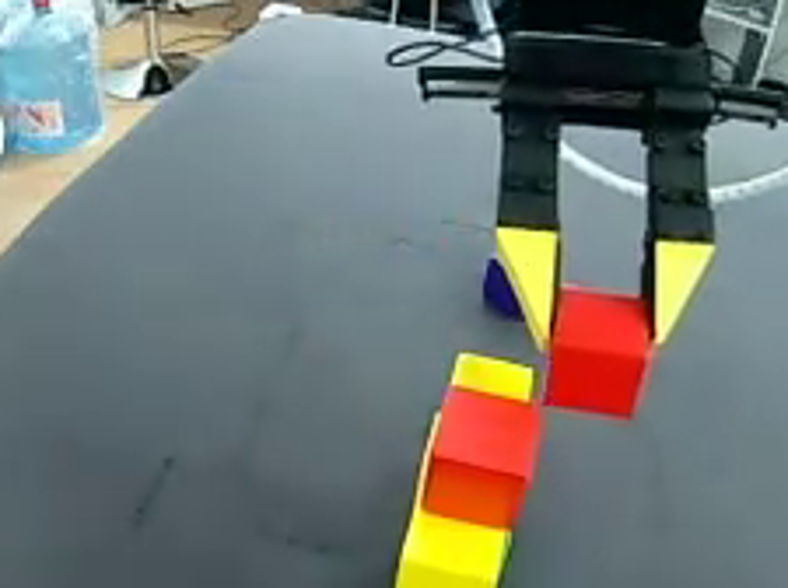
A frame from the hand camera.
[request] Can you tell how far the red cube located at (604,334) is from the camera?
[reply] ~0.228 metres
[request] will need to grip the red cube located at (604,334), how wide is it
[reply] ~0.032 metres
